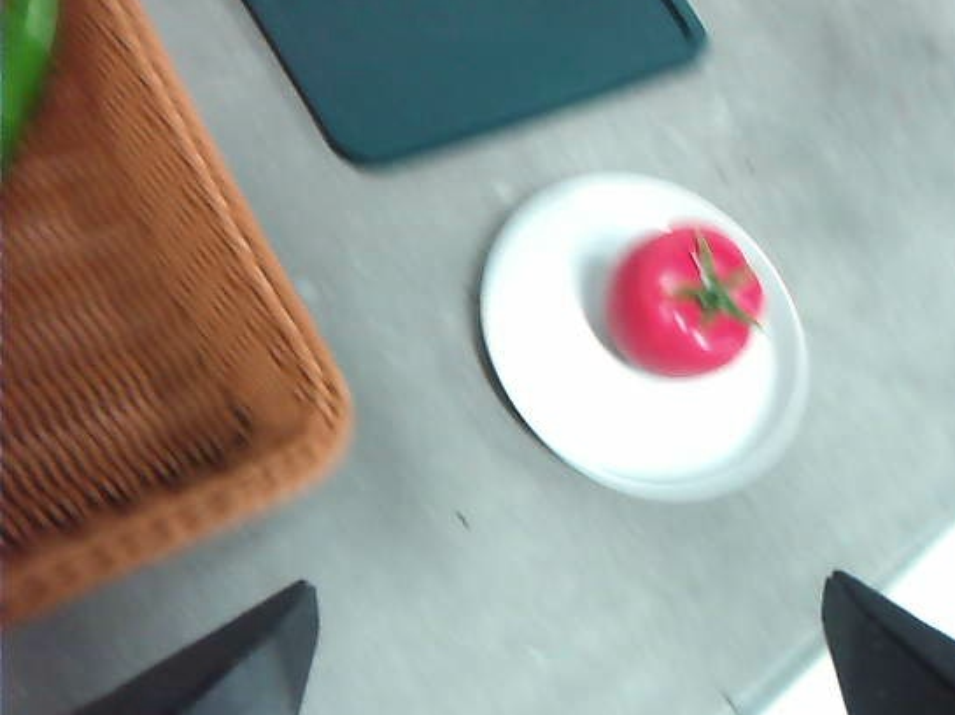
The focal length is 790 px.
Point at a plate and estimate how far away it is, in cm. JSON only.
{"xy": [652, 437], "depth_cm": 42.5}
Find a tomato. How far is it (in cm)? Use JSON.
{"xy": [687, 293], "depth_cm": 39.9}
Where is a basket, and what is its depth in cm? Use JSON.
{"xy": [172, 402], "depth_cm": 34.6}
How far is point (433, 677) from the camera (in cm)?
35.2
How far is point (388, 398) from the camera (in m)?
0.388
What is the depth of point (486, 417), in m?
0.401
